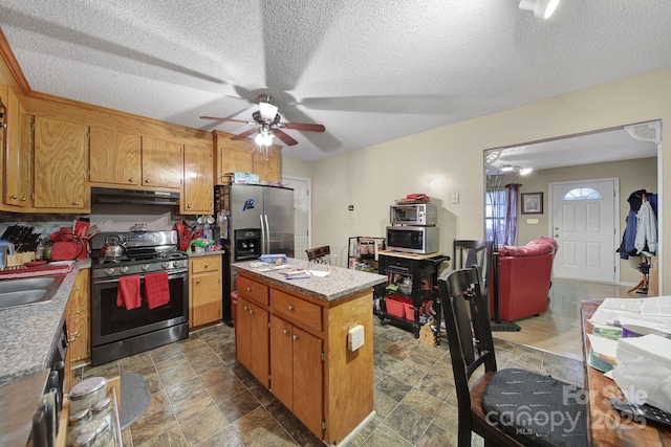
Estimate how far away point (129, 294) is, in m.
2.330
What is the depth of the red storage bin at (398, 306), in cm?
301.4
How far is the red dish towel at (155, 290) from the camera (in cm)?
248.6
